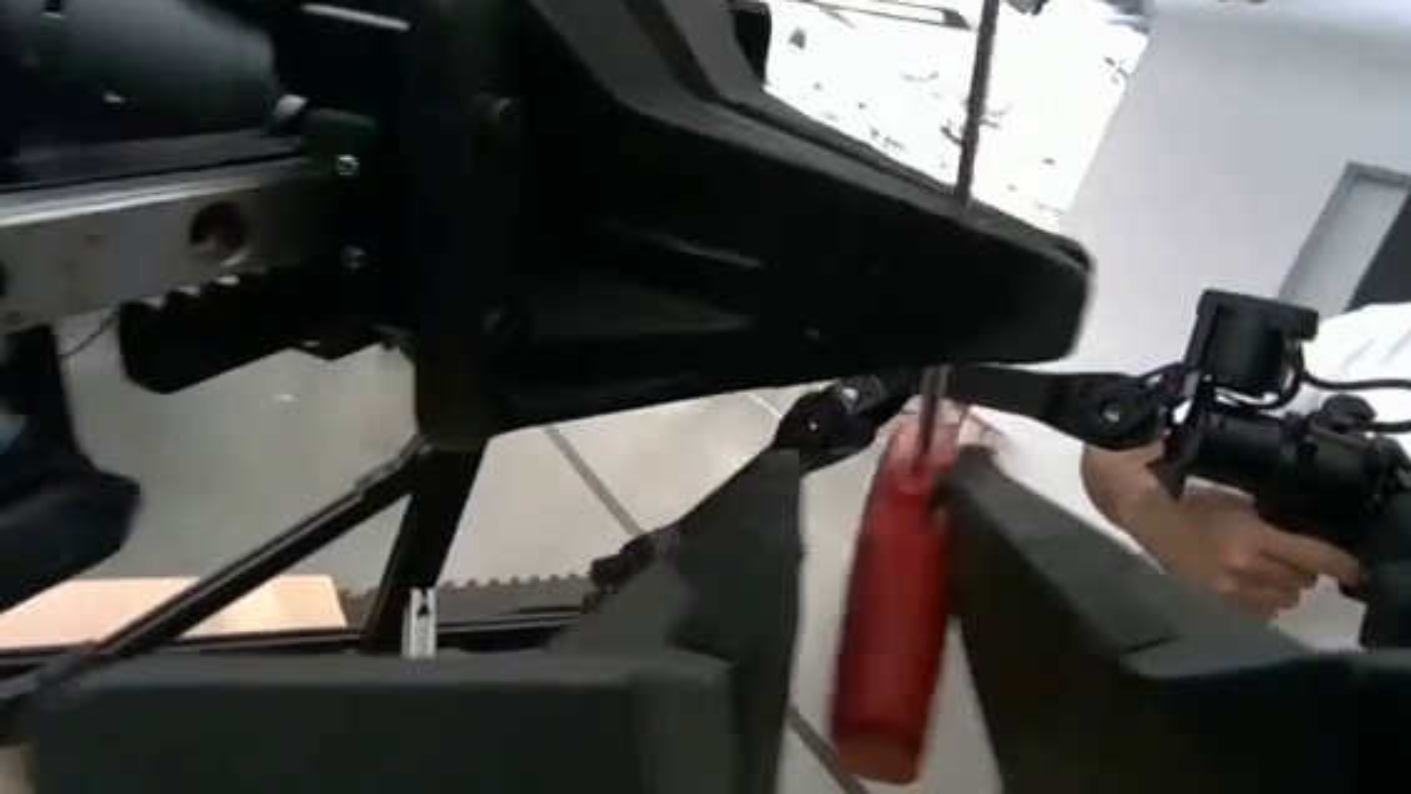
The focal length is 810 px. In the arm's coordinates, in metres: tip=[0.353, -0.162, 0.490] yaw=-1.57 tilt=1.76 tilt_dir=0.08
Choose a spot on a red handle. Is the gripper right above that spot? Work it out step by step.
Red handle: pixel (887, 595)
Going straight down, the gripper lands at: (879, 493)
Offset right in the picture: about 0.003 m
Offset up in the picture: about -0.013 m
Picture right, in the arm's axes = (cos(yaw), sin(yaw)) = (cos(-1.57), sin(-1.57)) = (0.001, -1.000)
Picture up, in the arm's axes = (-sin(yaw), cos(yaw)) = (1.000, 0.001)
Move = offset right * picture right + offset up * picture up = 0.003 * (0.001, -1.000) + (-0.013) * (1.000, 0.001) = (-0.013, -0.003) m
Target = tip + move = (0.353, -0.162) + (-0.013, -0.003) = (0.340, -0.165) m
Distance to move = sqrt((-0.013)^2 + (-0.003)^2) = 0.013 m
Lined up (within 0.02 m)? 0.013 < 0.02, so yes
